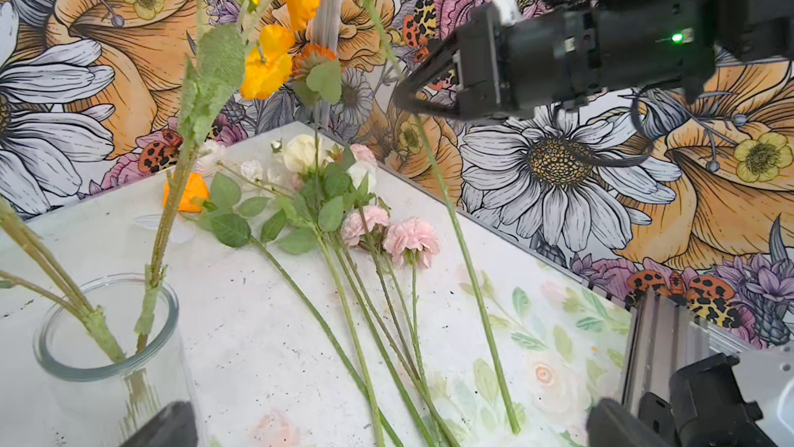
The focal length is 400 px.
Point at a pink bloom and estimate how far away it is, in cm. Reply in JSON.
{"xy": [410, 237], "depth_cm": 56.3}
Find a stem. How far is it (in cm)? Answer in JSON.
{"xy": [254, 240], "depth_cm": 55.8}
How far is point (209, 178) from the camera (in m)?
0.64
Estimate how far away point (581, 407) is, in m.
0.47
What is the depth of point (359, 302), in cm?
52.5
